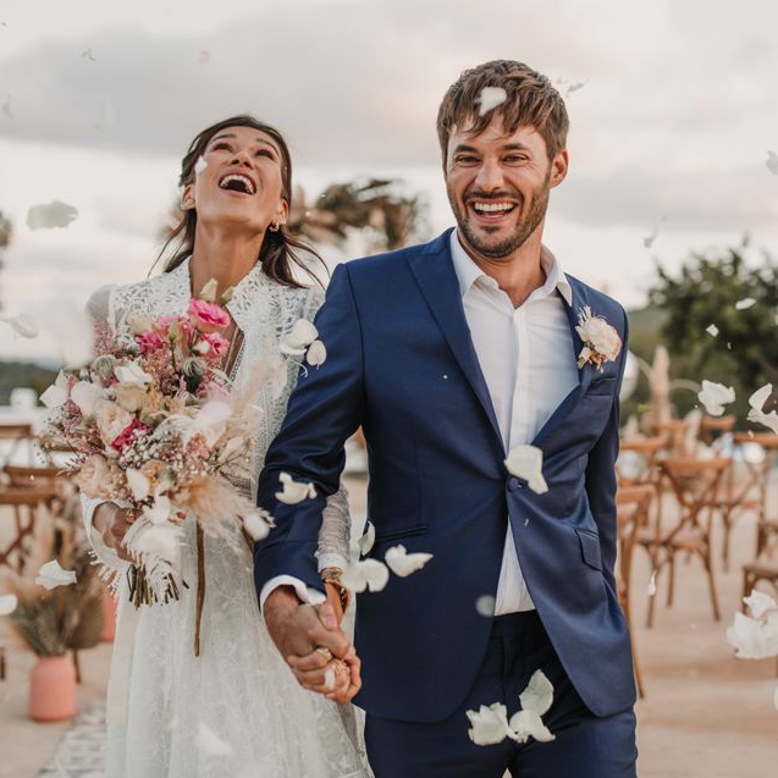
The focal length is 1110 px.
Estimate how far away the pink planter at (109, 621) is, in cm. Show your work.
Opposite edges: (110, 593), (107, 644)
Physical span ≈ 29.6 cm
Span in the image = √((110 − 107)² + (644 − 593)²) = 51 px
Distance = focal length × physical span / span in the image = 1110 × 29.6 / 51 = 644.2 cm
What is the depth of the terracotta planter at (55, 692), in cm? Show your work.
Opposite edges: (52, 656), (52, 723)
Physical span ≈ 30.6 cm
Span in the image = 723 − 656 = 67 px
Distance = focal length × physical span / span in the image = 1110 × 30.6 / 67 = 507.0 cm
